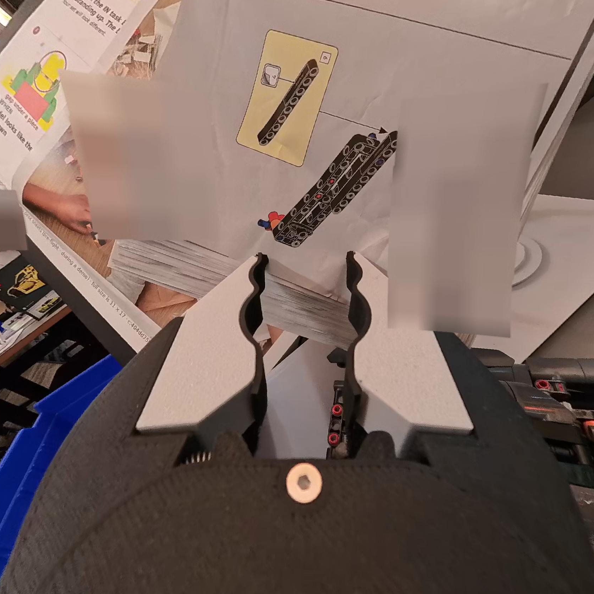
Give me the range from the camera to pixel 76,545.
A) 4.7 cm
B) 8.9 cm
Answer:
A)
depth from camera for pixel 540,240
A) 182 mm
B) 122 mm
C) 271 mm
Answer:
C)
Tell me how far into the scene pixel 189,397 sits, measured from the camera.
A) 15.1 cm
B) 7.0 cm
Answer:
B)
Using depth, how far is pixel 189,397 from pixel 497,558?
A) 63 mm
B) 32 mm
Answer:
A)
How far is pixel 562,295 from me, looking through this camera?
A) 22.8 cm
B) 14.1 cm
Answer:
A)
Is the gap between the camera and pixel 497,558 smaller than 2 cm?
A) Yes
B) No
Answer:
B)
